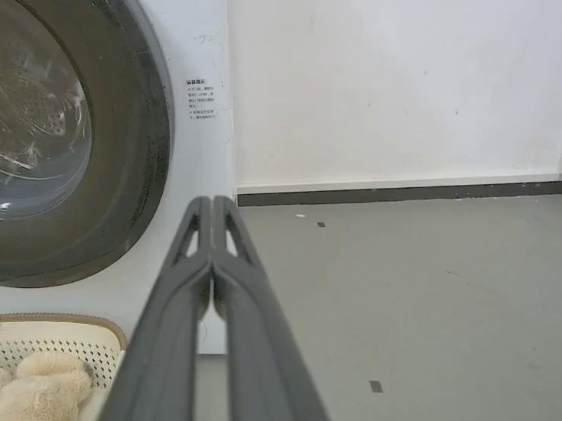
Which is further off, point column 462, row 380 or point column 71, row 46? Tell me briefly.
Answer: Point column 462, row 380, I'd say.
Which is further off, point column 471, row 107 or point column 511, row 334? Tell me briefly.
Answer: Point column 471, row 107, I'd say.
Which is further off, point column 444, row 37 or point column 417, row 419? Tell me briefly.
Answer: Point column 444, row 37, I'd say.
